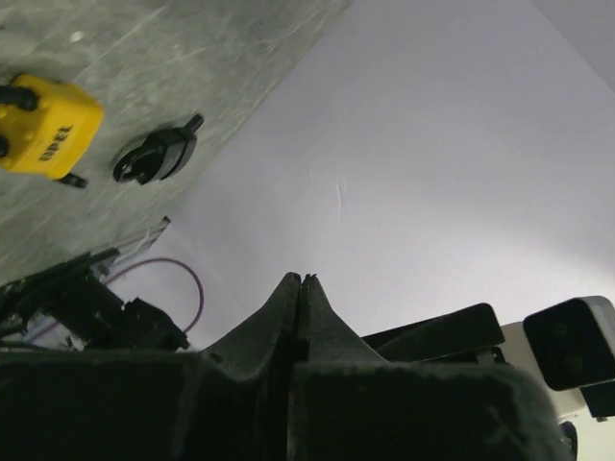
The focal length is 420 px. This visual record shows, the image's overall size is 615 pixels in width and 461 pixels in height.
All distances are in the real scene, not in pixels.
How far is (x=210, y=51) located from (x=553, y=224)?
2.269ft

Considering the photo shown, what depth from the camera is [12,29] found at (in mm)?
173

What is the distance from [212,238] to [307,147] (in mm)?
242

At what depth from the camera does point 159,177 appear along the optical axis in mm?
409

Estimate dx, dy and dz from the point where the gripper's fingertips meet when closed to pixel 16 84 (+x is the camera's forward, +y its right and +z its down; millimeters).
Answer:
(41, -130, -84)

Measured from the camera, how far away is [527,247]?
0.767m

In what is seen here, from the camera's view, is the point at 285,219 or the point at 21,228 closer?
the point at 21,228

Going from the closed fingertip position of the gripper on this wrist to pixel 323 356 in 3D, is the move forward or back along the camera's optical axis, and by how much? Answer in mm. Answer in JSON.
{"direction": "back", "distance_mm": 72}

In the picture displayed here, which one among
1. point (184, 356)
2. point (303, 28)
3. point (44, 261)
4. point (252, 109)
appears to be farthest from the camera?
point (252, 109)

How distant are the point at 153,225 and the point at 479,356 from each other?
58.6 centimetres

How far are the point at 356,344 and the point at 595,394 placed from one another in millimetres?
190

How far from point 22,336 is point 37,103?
43.0 cm

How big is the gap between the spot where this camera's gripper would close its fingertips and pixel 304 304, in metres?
0.040

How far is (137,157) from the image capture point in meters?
0.355

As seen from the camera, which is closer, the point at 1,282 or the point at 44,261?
the point at 1,282

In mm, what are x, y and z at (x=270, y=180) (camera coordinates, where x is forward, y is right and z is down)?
(753, -66, -91)

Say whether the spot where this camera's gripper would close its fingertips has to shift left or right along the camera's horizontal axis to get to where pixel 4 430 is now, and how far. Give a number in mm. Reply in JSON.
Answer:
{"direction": "left", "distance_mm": 21}

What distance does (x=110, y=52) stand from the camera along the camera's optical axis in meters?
0.238

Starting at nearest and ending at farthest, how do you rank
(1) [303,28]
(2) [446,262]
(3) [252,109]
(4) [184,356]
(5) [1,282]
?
(4) [184,356], (5) [1,282], (1) [303,28], (3) [252,109], (2) [446,262]

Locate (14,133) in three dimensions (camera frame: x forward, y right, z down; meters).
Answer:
(0.195, -0.136, -0.045)

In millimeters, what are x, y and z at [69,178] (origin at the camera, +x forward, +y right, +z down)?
(254, -144, -32)

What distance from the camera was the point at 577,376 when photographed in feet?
0.685

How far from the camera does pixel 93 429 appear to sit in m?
0.032

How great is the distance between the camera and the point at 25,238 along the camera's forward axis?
1.078 feet

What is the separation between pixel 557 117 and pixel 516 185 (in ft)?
0.458

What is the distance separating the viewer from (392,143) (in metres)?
0.739

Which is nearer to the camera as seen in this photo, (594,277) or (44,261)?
(44,261)
